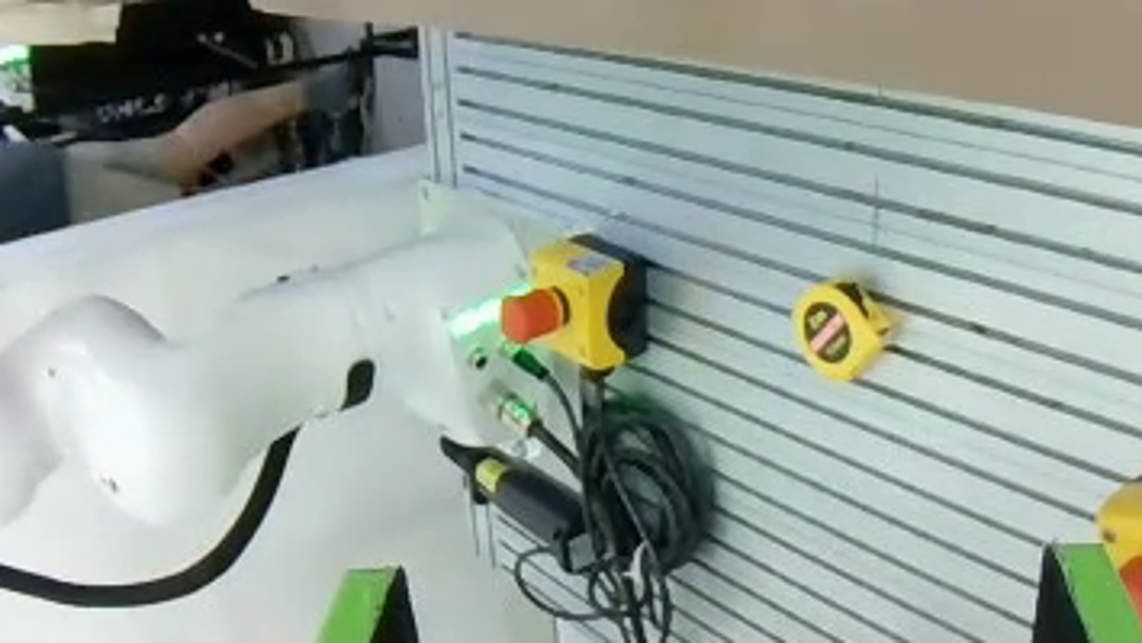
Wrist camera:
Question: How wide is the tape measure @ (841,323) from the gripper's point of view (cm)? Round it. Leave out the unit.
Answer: 6

